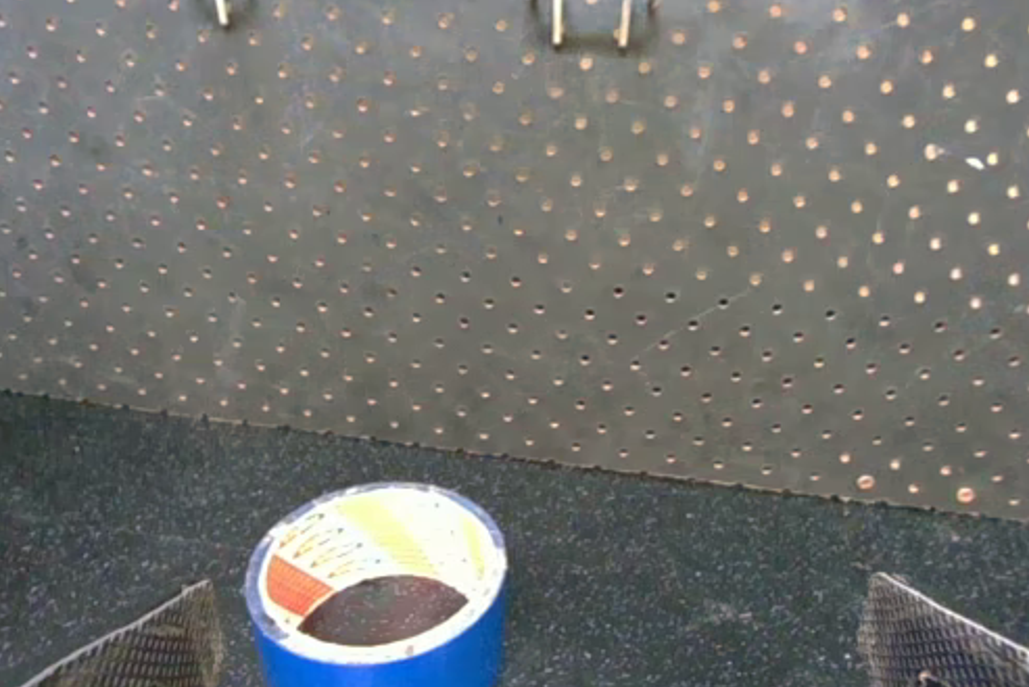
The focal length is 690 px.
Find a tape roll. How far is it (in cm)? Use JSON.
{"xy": [376, 566], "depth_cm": 29.9}
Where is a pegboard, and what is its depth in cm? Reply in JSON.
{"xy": [785, 249], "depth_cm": 31.6}
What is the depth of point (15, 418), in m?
0.395
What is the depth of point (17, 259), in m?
0.379
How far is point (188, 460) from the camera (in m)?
0.370
